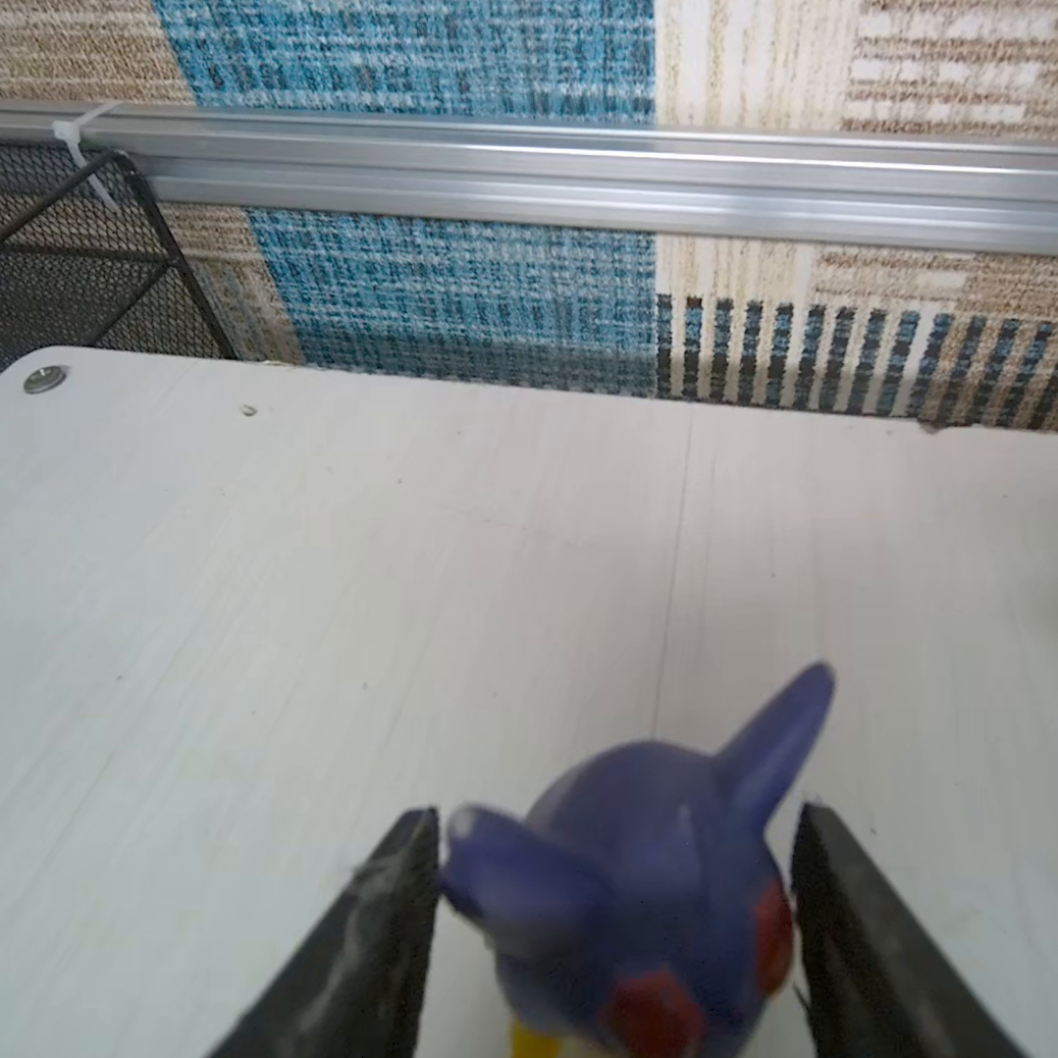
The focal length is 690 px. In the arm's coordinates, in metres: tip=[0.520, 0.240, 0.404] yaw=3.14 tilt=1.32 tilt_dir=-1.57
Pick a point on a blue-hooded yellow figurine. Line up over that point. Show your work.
Blue-hooded yellow figurine: at (625, 895)
Where the gripper would land: (619, 949)
Error right in the picture ≈ 0.002 m
Error up in the picture ≈ -0.013 m (measured parallel to the ground, though from here the point appears above the landing spot)
Picture right, in the arm's axes = (cos(yaw), sin(yaw)) = (cos(3.14), sin(3.14)) = (-1.000, 0.002)
Picture up, in the arm's axes = (-sin(yaw), cos(yaw)) = (-0.002, -1.000)
Move = error right × picture right + error up × picture up = 0.002 × (-1.000, 0.002) + (-0.013) × (-0.002, -1.000) = (-0.002, 0.013) m
Goal = tip + move = (0.520, 0.240) + (-0.002, 0.013) = (0.518, 0.253) m
Length of the move = √((-0.002)² + 0.013²) = 0.013 m
Lined up before the move (within 0.02 m)? 0.013 < 0.02, so yes
